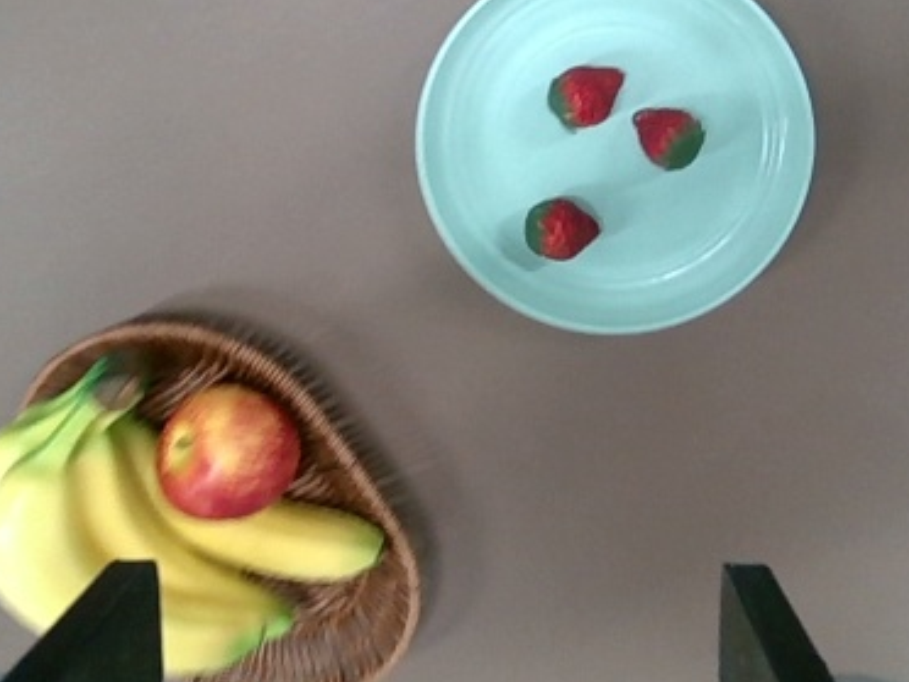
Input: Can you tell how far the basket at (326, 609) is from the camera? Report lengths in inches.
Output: It's roughly 23.7 in from the lens.
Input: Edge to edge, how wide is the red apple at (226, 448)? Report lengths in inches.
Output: It measures about 3.0 in.
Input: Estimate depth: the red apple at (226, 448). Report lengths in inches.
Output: Depth: 19.7 in.
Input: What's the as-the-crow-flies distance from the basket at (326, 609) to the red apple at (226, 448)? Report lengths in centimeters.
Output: It comes to 16.5 cm.
